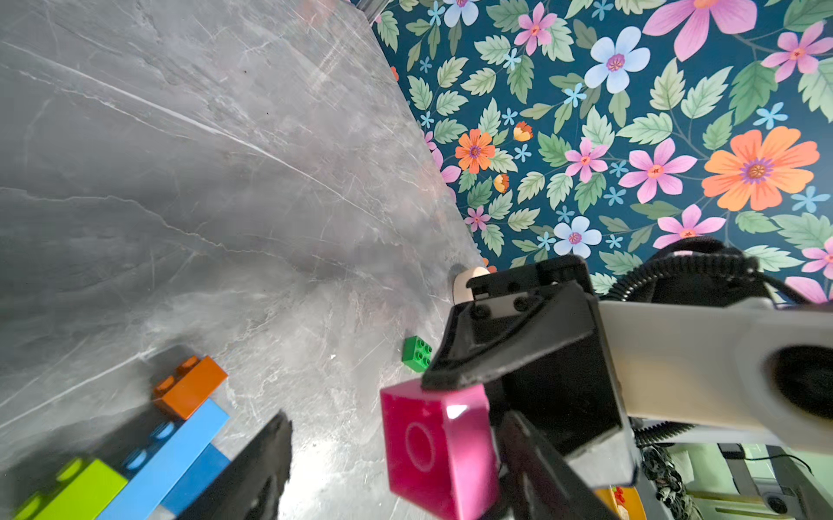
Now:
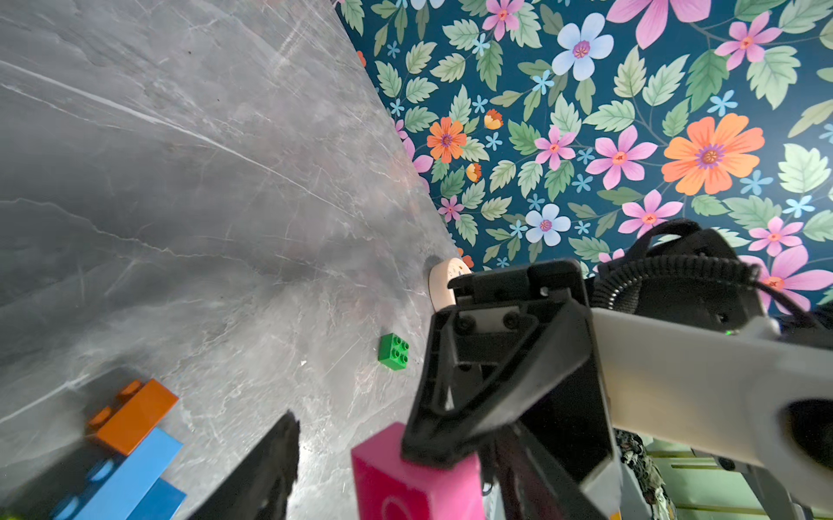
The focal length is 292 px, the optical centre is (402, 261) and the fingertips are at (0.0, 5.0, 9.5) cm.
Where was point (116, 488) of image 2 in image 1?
[175, 447]
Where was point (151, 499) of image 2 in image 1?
[202, 461]
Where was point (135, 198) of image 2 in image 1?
[196, 199]
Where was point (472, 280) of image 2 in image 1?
[488, 277]
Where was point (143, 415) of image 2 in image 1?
[199, 386]
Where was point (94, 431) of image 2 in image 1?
[159, 396]
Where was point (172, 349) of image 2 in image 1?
[221, 333]
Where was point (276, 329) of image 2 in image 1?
[310, 323]
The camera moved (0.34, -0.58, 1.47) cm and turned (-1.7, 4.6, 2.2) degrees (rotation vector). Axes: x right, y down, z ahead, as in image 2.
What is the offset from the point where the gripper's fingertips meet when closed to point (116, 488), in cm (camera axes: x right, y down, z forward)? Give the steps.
In image 1: (175, 447)
Lens distortion: small
Without the rotation = (175, 447) rotated by (1.7, -4.6, -2.2) degrees = (148, 456)
Parallax in x = 148 - 116 = 32 px
Pixels from centre = 148 - 402 = -254 px
Depth = (focal length * move right - pixels from centre * move ahead) / parallax = (292 * 0.34 - (-254) * 1.47) / 32 = (99.28 - (-373.38)) / 32 = 472.66 / 32 = 14.8 cm
Right of the camera: about -14.6 cm
Down from the camera: about 10.9 cm
Offset = (right, down, depth) - fingertips = (-14.6, 10.9, 14.8) - (0.0, 5.0, 9.5) = (-14.6, 5.9, 5.3) cm
If I closed now, would that point be between the fingertips? no
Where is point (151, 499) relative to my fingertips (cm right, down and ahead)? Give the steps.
In image 1: (202, 461)
Lens distortion: small
Without the rotation = (202, 461) rotated by (1.7, -4.6, -2.2) degrees = (178, 468)
Parallax in y = 468 - 499 = -31 px
Pixels from centre = 468 - 261 = 207 px
Depth = (focal length * move down - pixels from centre * move ahead) / parallax = (292 * (-0.58) - 207 * 1.47) / (-31) = (-169.36 - 304.29) / (-31) = -473.65 / (-31) = 15.3 cm
Right of the camera: about -13.2 cm
Down from the camera: about 11.8 cm
Offset = (right, down, depth) - fingertips = (-13.2, 11.8, 15.3) - (0.0, 5.0, 9.5) = (-13.2, 6.8, 5.8) cm
If I closed now, would that point be between the fingertips? no
